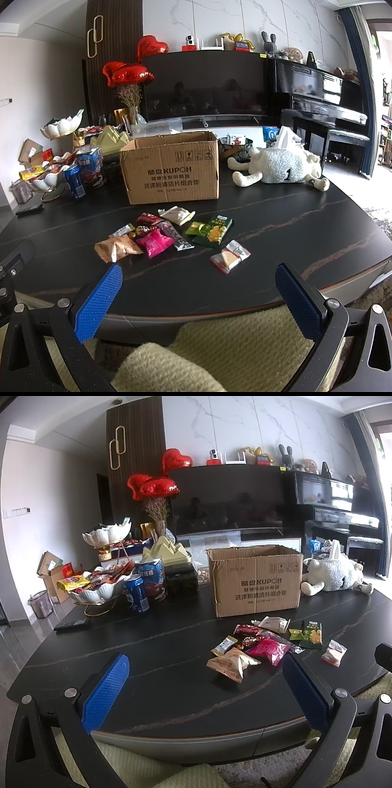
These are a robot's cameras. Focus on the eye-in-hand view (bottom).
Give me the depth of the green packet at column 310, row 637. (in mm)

That's 335 mm.

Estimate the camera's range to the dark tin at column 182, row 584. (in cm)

The dark tin at column 182, row 584 sits about 61.9 cm away.

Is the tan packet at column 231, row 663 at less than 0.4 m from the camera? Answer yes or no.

yes

